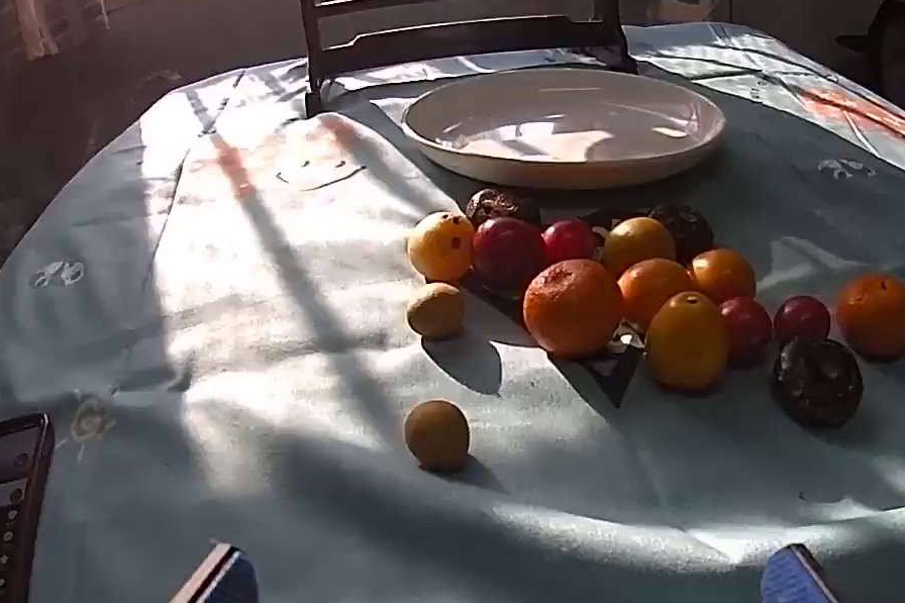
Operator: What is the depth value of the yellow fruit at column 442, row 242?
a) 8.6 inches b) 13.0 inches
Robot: b) 13.0 inches
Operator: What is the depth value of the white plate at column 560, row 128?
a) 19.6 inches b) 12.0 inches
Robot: a) 19.6 inches
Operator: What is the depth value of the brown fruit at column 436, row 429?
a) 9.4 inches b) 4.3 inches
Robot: a) 9.4 inches
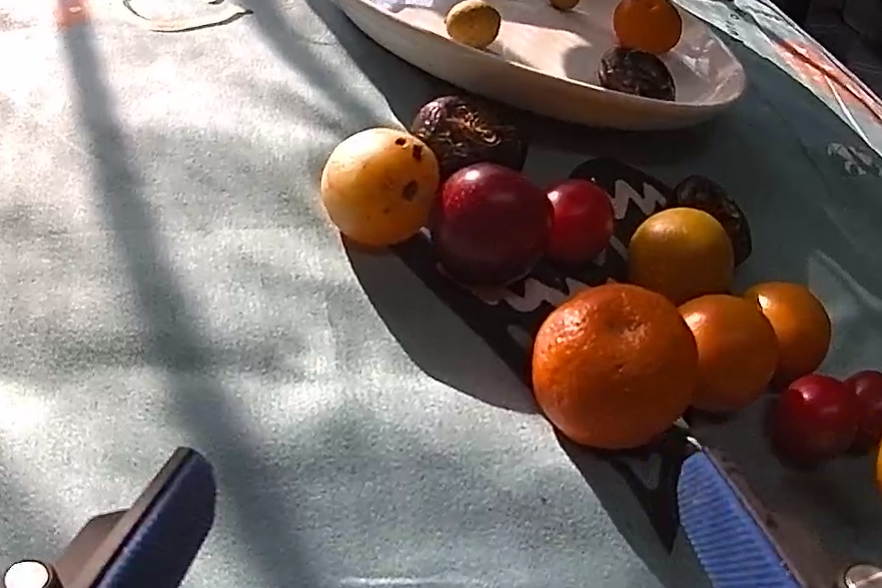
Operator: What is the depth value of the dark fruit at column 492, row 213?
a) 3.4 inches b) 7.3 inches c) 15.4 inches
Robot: b) 7.3 inches
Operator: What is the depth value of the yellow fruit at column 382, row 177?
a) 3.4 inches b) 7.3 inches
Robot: b) 7.3 inches
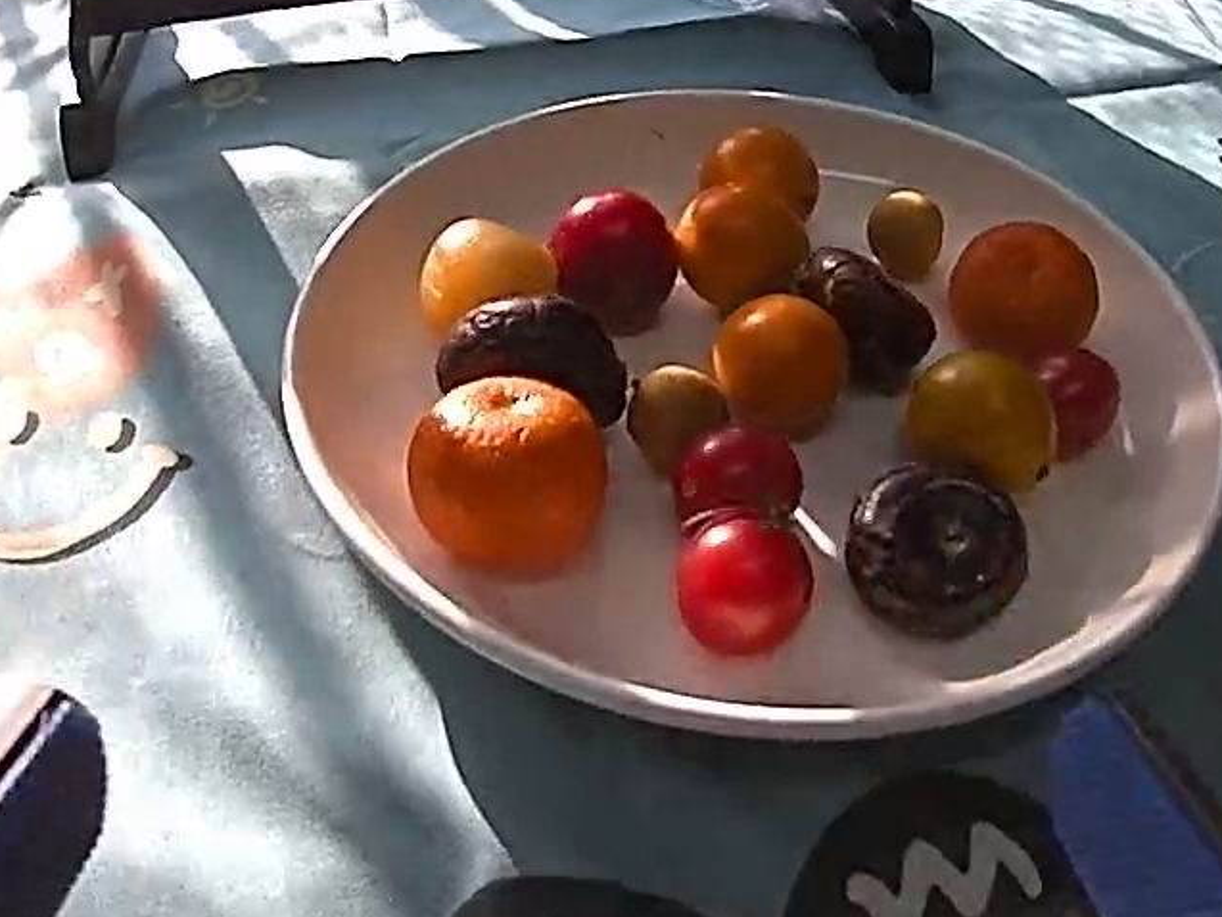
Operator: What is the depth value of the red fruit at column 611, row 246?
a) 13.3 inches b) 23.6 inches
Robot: a) 13.3 inches
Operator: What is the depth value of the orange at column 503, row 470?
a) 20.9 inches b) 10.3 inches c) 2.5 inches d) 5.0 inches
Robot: b) 10.3 inches
